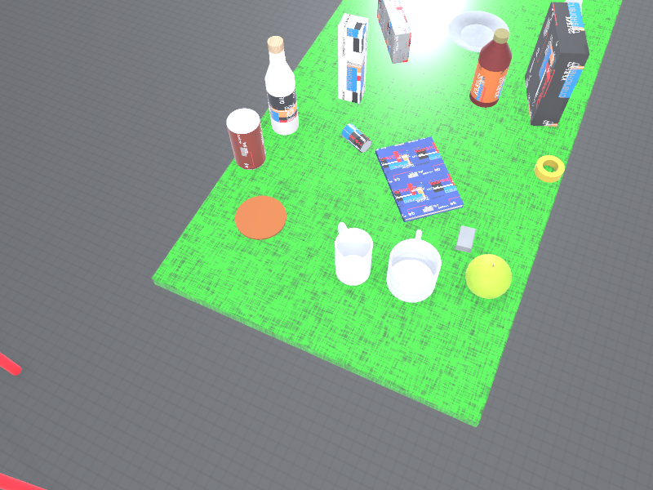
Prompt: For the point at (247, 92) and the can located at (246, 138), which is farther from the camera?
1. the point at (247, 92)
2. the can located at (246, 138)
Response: 1

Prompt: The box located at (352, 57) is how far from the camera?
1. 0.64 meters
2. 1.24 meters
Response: 2

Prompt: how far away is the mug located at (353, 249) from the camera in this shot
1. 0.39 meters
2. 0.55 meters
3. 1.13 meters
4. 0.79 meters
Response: 3

